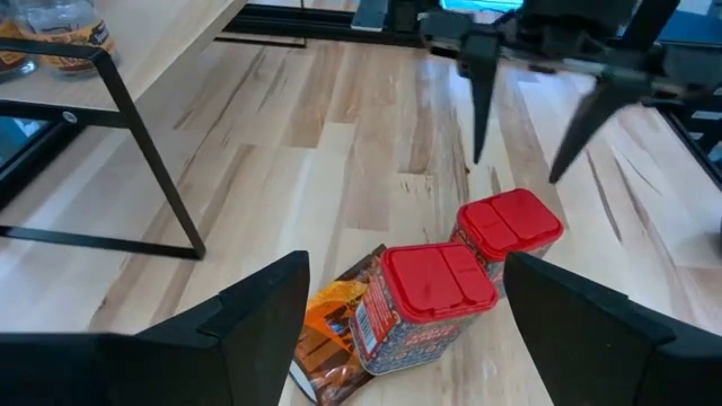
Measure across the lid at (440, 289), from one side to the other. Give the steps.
True size ≈ 4.4 cm
Opposite edges: (431, 244), (446, 317)
Apparent size = √((446 - 431)² + (317 - 244)²) = 75 px
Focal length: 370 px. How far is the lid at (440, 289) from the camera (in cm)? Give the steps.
Distance = focal length · true size / apparent size = 370 · 4.4 / 75 = 21.7 cm
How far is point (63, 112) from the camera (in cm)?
20.5
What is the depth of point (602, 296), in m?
0.07
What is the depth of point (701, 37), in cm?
59.7
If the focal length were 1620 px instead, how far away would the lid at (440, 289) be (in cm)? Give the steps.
Distance = focal length · true size / apparent size = 1620 · 4.4 / 75 = 95.0 cm
